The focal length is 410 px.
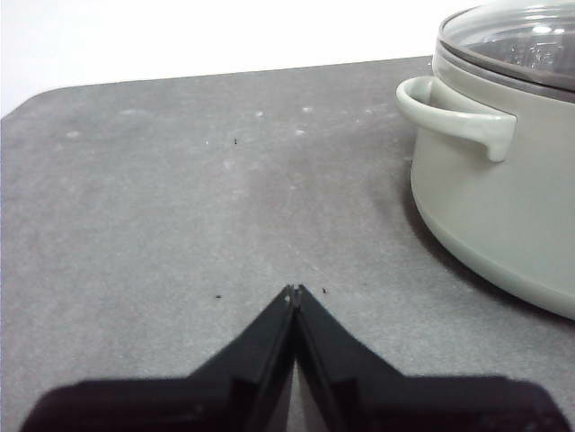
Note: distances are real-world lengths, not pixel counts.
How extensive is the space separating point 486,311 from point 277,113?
1.240 ft

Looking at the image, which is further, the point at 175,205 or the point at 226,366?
the point at 175,205

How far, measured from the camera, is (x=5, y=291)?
0.292 meters

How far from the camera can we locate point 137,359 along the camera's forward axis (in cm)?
23.8

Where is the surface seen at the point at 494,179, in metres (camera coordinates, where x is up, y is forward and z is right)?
(0.020, 0.217, 0.106)

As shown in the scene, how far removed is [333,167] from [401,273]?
0.526 ft

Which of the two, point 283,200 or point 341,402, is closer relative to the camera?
point 341,402

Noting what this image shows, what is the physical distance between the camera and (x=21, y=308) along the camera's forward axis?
0.909ft

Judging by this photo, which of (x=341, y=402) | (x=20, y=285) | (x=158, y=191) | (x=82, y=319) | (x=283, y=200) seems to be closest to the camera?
(x=341, y=402)

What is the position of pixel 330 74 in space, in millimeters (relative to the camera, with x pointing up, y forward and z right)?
(232, 667, 59)

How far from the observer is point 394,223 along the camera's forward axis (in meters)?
0.331

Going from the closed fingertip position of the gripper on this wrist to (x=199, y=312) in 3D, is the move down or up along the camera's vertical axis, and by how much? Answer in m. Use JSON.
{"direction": "down", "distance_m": 0.036}

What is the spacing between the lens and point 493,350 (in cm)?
22.9

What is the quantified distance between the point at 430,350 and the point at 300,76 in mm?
536

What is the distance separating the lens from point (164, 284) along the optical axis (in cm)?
28.7

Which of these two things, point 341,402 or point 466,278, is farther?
point 466,278

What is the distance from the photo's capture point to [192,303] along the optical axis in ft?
0.890

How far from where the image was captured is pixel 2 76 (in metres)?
0.696

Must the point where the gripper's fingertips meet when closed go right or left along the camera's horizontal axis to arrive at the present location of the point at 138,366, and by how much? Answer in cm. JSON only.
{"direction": "left", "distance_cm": 8.9}

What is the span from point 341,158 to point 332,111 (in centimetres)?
13.4

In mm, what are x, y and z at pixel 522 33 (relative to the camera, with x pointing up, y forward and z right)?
(143, 320, 178)

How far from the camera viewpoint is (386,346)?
0.236 metres

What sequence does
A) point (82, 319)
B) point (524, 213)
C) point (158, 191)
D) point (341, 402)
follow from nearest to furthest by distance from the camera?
1. point (341, 402)
2. point (524, 213)
3. point (82, 319)
4. point (158, 191)

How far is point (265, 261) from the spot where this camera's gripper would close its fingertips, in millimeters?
170

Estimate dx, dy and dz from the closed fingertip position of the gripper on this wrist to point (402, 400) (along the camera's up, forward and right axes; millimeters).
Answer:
(3, -80, 14)

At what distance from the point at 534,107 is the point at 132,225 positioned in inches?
11.88

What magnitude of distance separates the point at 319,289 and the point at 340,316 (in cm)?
2.7
